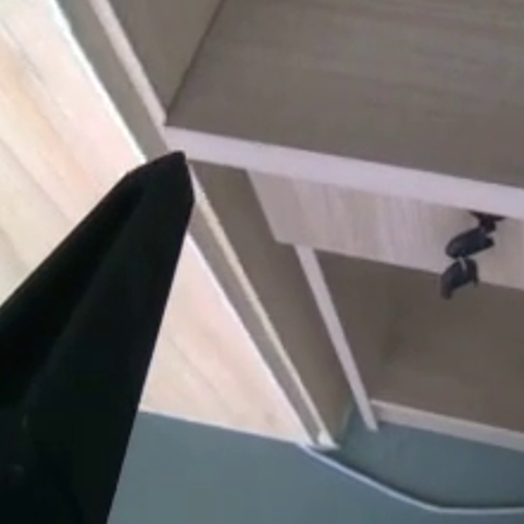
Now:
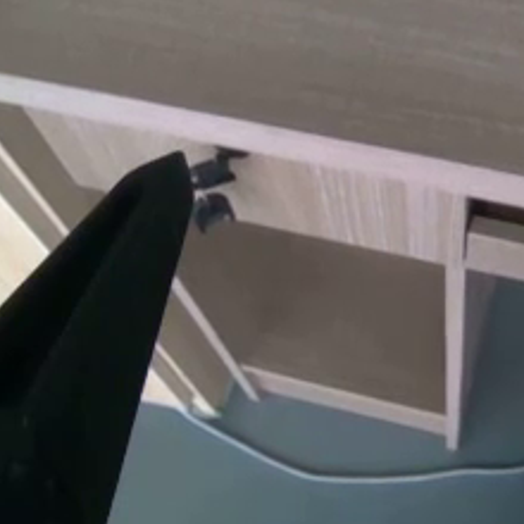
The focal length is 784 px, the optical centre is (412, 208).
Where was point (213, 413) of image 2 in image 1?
[332, 445]
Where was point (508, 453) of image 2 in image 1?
out of view
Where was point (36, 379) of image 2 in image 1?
on the gripper
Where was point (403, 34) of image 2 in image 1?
out of view
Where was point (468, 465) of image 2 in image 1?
out of view
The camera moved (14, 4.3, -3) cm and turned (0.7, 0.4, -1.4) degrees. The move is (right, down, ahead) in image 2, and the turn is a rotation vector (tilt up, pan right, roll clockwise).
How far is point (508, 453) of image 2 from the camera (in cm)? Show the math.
Match in image 1: out of view, so can't triangulate
Depth by eye ≈ 96.5 cm
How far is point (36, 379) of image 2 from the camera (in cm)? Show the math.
Match in image 1: it moves with the camera, so can't triangulate
Depth by eye ≈ 8.4 cm
